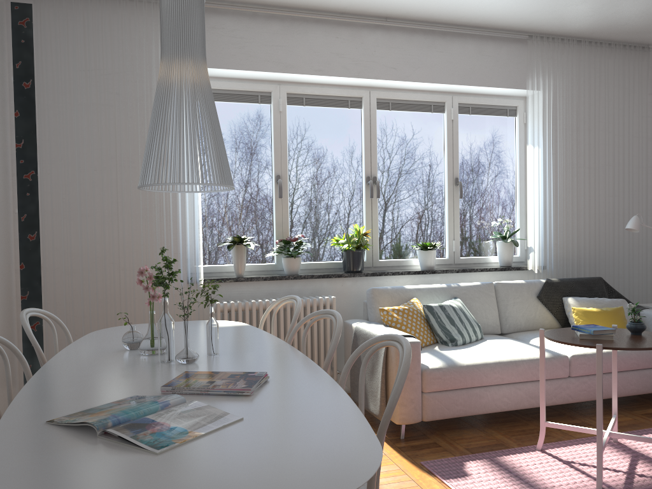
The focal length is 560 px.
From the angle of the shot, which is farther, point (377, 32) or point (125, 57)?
point (377, 32)

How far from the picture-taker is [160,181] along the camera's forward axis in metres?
1.61

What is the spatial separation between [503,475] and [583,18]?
3.58 meters

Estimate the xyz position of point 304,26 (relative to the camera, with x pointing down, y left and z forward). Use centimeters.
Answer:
(-171, 16, 425)

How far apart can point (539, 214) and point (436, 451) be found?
249 cm

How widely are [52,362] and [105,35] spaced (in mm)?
2558

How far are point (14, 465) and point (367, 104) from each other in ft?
13.1

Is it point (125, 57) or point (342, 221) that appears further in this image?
point (342, 221)

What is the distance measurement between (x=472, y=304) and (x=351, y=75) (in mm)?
1988

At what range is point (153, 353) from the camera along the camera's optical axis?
2.16m

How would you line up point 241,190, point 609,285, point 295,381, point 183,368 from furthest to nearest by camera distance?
point 609,285, point 241,190, point 183,368, point 295,381

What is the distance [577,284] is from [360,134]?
2.16m

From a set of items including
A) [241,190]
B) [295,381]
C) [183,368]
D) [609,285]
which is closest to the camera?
[295,381]

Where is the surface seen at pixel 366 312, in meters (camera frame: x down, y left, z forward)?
(0.44, -0.30, 4.21)

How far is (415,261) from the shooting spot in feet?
15.7

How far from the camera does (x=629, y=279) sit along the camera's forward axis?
16.7 ft

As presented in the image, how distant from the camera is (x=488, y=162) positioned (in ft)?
16.5

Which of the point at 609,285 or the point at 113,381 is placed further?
the point at 609,285

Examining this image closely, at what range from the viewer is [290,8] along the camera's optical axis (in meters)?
4.16

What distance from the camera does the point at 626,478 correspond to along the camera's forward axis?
2759 millimetres

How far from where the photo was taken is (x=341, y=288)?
172 inches

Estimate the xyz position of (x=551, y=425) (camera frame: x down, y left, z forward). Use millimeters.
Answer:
(936, -1234, 3095)

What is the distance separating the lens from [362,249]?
4421 millimetres
